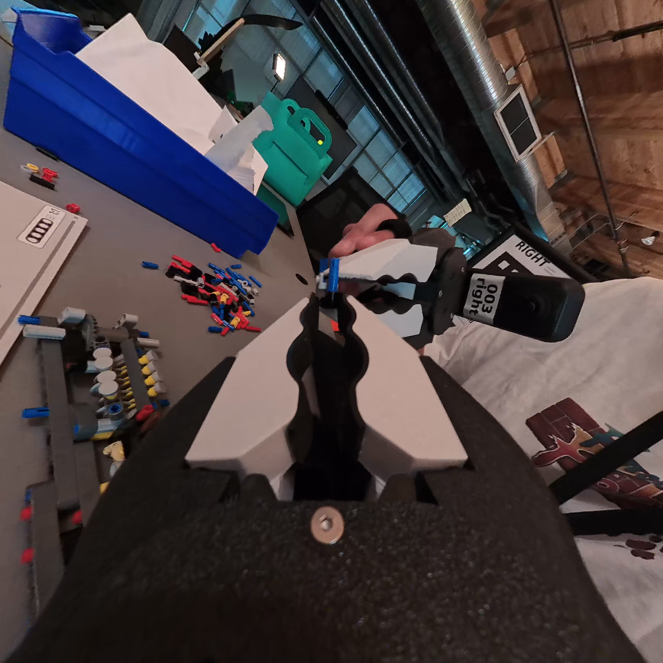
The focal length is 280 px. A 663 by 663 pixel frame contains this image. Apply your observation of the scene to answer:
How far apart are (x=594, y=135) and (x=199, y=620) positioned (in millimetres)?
4830

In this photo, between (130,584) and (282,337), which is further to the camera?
(282,337)

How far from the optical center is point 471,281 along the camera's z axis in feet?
0.795

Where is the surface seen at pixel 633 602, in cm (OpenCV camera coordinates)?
(21.2, 19.0, 19.5)

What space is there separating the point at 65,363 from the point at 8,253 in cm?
10.5

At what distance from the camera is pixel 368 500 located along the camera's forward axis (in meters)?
0.253

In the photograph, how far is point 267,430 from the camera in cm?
7.1

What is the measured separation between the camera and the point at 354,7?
3.974 meters

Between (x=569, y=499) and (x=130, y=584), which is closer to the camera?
(x=130, y=584)

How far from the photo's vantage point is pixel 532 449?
284 millimetres

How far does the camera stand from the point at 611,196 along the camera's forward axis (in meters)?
3.606

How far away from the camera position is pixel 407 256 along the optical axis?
0.175 m

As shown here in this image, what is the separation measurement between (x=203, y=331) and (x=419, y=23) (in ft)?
18.039

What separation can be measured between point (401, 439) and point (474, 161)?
616.6 cm

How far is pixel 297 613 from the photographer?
0.040 m

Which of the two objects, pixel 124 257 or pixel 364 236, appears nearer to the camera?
pixel 364 236

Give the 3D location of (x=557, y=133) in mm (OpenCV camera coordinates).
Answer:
(2907, -2555, 3583)

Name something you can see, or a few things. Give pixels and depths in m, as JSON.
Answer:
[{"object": "instruction booklet", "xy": [32, 244], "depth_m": 0.210}, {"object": "blue bin", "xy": [125, 143], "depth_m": 0.308}]
